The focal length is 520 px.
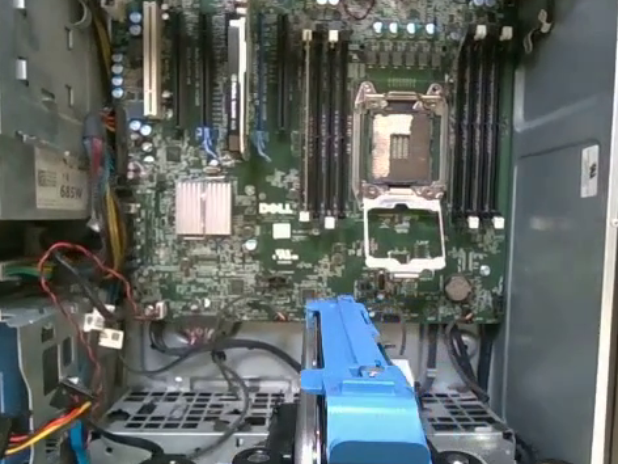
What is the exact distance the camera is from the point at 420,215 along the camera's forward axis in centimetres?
43.5

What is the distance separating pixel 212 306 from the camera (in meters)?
0.43

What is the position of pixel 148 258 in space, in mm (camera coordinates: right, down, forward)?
(-133, 23, 428)

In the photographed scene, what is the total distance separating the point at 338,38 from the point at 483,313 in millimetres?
256

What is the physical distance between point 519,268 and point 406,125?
0.15 metres

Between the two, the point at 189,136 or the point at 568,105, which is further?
the point at 189,136

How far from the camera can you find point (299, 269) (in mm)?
432

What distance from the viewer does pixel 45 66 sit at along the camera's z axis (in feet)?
1.07

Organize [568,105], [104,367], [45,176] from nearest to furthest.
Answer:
1. [45,176]
2. [568,105]
3. [104,367]

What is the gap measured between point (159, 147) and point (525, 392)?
0.35 m

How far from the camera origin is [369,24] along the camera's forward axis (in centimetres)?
42.9

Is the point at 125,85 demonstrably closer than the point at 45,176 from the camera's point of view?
No

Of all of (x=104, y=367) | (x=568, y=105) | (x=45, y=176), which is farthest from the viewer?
(x=104, y=367)

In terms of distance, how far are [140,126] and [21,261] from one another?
13.9 centimetres

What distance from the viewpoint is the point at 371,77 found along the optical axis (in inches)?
16.91

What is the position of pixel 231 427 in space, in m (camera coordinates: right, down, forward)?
(-0.055, 0.139, 0.358)

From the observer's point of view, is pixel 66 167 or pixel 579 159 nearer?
pixel 579 159

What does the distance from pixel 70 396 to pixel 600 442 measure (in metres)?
0.30

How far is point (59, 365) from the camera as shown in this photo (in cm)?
33.8

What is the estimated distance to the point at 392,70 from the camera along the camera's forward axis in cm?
43.0

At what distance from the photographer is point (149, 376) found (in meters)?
0.44

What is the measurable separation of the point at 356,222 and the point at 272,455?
33.1cm

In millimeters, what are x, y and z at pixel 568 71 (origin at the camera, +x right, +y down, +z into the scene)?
(172, -106, 352)
